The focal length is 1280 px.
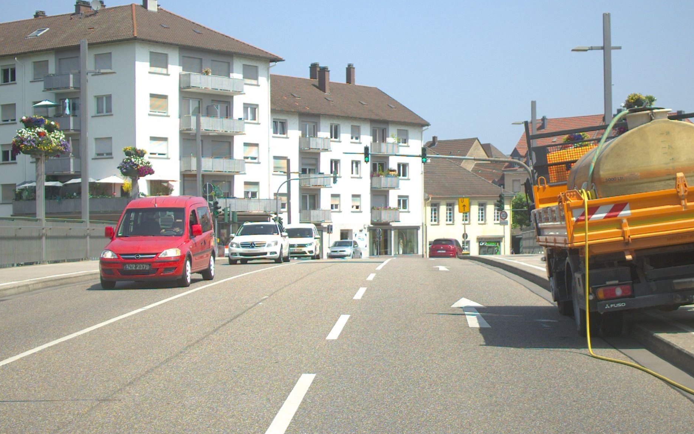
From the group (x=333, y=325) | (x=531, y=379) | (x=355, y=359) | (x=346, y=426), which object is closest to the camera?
(x=346, y=426)

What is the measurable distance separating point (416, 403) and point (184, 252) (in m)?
14.9

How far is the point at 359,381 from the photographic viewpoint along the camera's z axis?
10.6m

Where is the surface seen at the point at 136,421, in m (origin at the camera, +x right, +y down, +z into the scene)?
(-1.42, 1.36, 8.61)

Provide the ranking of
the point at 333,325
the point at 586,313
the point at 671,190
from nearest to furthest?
the point at 671,190 < the point at 586,313 < the point at 333,325

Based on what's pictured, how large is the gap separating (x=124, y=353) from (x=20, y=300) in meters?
8.94

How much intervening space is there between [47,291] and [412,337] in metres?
11.2

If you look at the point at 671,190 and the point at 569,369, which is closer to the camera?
the point at 569,369

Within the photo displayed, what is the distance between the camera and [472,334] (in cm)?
1466

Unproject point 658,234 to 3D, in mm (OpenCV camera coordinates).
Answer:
(3081, 176, 12670)

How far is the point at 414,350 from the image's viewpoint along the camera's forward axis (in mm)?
12831

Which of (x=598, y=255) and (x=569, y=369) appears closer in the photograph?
(x=569, y=369)

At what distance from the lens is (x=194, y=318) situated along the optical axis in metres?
16.5

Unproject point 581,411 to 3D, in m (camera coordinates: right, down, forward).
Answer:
(1.68, 1.38, 9.17)

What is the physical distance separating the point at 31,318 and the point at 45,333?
2.32 meters

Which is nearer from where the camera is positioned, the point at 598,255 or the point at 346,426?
the point at 346,426

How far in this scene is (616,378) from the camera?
1096cm

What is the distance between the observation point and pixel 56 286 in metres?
24.7

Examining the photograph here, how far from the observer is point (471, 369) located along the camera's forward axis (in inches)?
450

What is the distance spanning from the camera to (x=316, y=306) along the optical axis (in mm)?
18325

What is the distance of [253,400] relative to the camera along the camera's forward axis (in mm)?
9629

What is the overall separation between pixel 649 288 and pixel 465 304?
597 cm

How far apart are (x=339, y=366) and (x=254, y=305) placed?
278 inches
